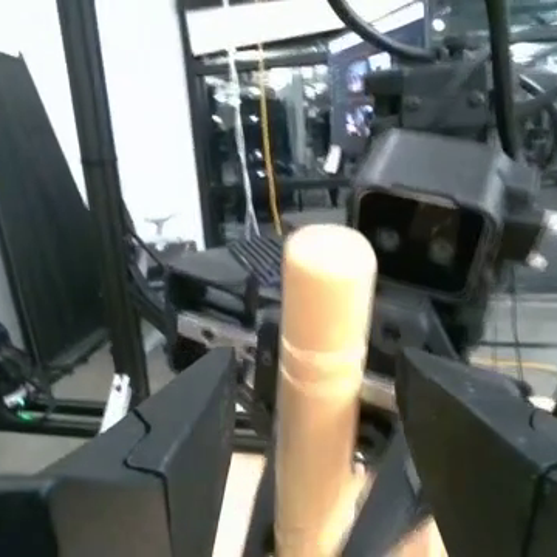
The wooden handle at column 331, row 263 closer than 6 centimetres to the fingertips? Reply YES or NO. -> YES.
